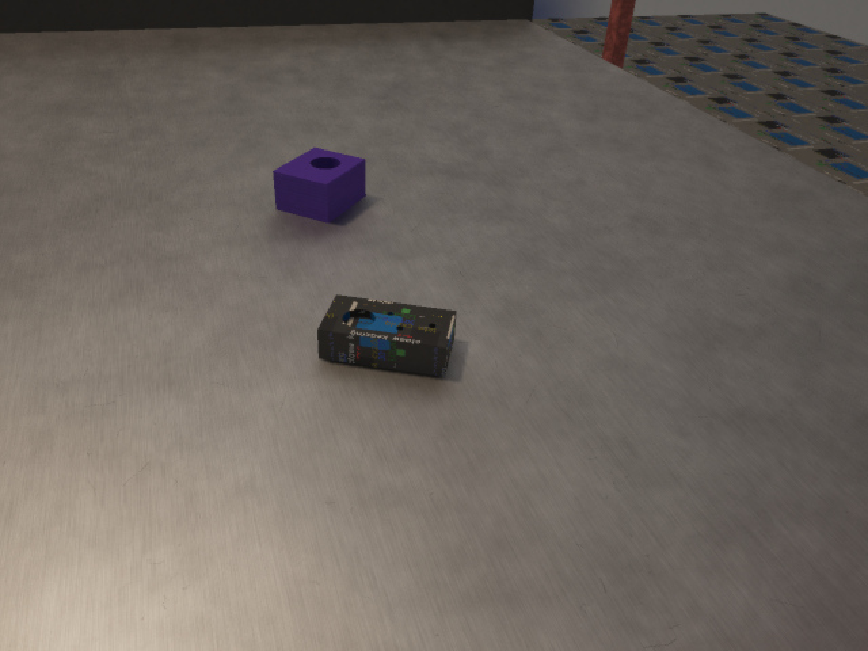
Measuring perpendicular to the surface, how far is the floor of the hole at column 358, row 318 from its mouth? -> Approximately 6 millimeters
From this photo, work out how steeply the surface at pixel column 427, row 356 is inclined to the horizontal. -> Approximately 90°
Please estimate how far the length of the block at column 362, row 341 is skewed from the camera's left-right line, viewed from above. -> Approximately 10°
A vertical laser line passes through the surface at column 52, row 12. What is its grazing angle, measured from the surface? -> Approximately 0°
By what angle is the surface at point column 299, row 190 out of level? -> Approximately 90°
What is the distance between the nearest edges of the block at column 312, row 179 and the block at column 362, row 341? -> Approximately 157 millimeters
